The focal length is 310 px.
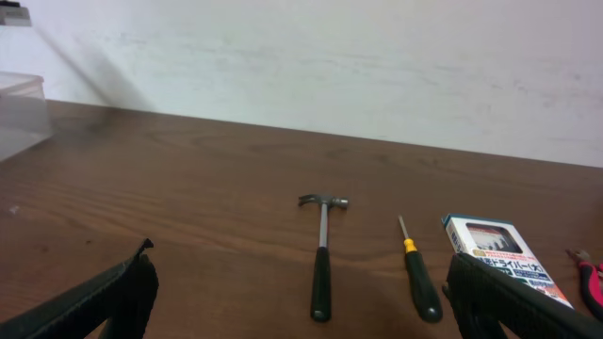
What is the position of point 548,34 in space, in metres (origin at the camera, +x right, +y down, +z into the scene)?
(0.396, -0.212, 0.480)

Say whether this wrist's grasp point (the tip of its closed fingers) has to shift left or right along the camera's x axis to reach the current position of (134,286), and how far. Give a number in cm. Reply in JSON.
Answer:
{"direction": "left", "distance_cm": 4.6}

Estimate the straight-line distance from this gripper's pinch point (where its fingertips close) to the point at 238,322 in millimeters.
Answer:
198

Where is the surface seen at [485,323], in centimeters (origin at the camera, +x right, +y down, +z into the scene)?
(4.9, 4.1, 7.9)

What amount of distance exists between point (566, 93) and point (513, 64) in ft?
0.363

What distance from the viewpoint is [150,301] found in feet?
0.311

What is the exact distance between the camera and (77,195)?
387mm

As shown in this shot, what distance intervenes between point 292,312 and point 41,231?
287mm

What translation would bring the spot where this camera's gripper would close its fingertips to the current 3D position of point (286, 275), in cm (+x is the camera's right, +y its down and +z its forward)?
(-1.2, 7.3, 21.2)

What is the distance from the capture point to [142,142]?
0.526 meters

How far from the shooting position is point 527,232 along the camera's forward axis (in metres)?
0.396

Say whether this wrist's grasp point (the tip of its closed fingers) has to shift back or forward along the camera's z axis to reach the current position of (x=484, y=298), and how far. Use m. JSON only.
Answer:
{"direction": "back", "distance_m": 0.019}

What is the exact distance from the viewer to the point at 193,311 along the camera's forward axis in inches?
10.43

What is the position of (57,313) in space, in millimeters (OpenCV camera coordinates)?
(-49, 29, 61)

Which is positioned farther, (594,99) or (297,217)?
(594,99)

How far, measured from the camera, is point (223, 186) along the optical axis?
1.413 feet

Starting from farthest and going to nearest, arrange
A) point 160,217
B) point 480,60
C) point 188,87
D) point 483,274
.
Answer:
point 188,87
point 480,60
point 160,217
point 483,274

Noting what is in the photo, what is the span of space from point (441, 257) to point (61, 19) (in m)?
0.749

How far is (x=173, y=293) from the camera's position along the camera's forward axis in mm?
278

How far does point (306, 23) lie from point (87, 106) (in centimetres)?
49.4

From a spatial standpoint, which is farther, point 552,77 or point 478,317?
point 552,77

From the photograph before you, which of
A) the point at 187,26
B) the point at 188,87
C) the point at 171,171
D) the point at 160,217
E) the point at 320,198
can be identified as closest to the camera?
the point at 160,217

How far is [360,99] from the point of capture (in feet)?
1.874

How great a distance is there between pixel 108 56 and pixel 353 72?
474 millimetres

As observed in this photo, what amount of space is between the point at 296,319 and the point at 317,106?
1.351 feet

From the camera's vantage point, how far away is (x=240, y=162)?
0.495 meters
